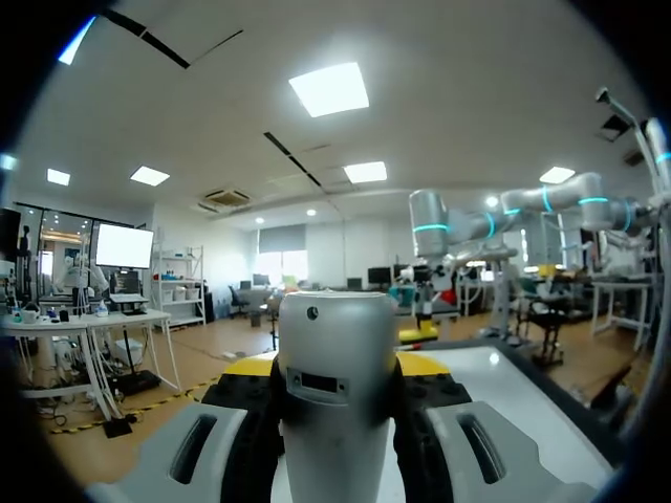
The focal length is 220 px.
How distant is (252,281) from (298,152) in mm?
4133

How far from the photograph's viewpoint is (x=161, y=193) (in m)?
3.021

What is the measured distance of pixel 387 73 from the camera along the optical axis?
1353 mm

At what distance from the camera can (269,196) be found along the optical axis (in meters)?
4.107

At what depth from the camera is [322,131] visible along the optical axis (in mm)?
2229

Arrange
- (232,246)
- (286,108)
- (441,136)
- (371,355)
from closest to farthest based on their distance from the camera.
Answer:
(371,355)
(286,108)
(441,136)
(232,246)

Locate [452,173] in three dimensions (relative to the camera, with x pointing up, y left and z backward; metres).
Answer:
(1.438, -1.862, -3.183)

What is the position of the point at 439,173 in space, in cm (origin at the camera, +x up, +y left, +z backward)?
(143.6, -165.0, -325.3)

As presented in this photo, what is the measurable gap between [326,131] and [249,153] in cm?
107.0

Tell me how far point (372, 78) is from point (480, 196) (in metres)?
3.621

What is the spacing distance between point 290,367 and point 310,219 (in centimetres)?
550.6

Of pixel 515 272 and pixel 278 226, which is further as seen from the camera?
pixel 278 226

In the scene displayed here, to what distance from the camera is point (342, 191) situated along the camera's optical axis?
13.430 feet

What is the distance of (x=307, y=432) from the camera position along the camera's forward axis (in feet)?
0.227

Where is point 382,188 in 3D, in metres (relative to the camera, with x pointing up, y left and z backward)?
(1.330, -0.769, -3.949)

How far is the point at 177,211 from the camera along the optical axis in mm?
3917

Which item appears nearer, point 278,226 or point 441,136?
point 441,136

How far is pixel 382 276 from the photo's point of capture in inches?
190.46

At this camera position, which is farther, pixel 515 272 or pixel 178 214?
pixel 178 214

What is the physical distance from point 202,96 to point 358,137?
180.9 cm

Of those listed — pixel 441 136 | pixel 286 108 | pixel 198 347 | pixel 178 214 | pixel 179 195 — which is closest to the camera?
pixel 286 108

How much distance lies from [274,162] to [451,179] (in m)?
2.964

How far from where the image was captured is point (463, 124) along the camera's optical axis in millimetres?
1911
